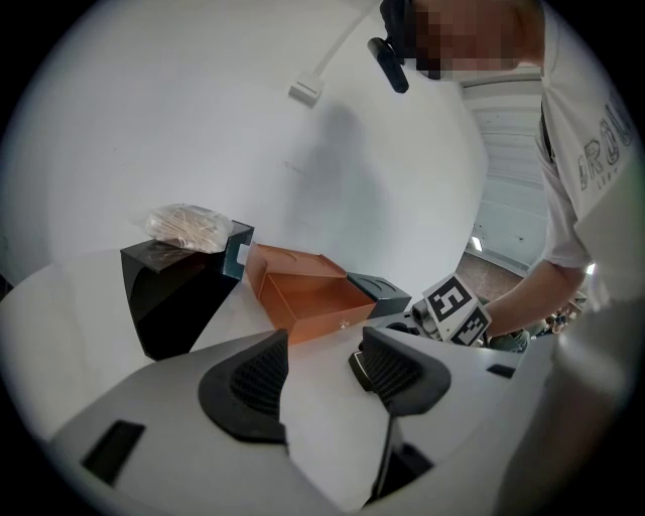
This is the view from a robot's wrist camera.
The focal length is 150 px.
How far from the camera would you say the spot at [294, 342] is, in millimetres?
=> 217 millimetres.
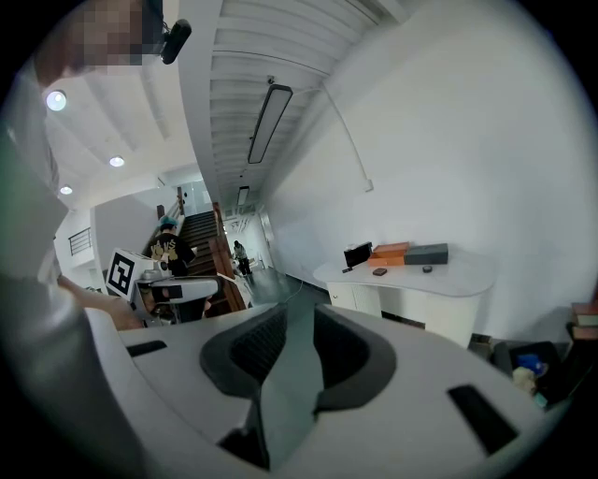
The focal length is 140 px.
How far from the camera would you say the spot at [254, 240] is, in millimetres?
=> 4707 millimetres.
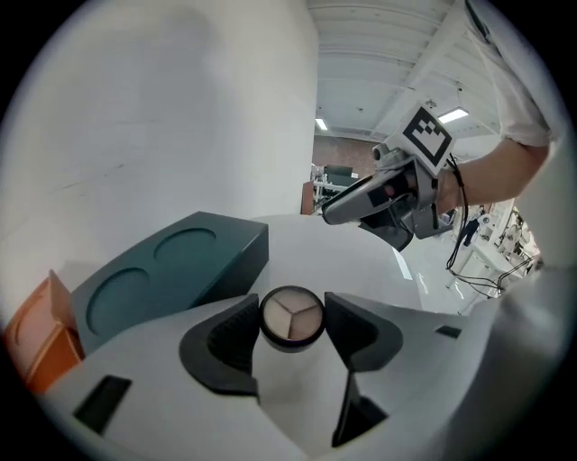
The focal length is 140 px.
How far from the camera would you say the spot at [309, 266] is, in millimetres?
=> 223 millimetres.
